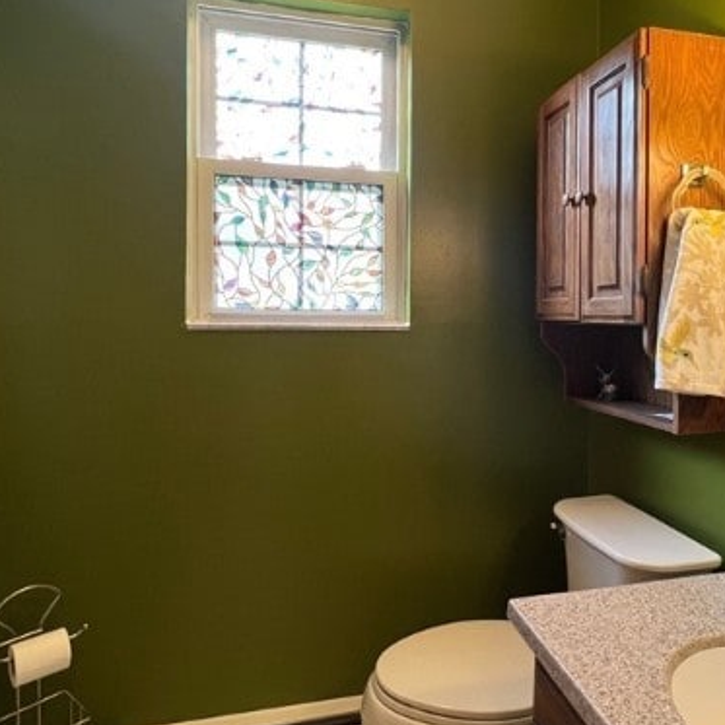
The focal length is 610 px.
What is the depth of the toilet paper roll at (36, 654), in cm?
138.0
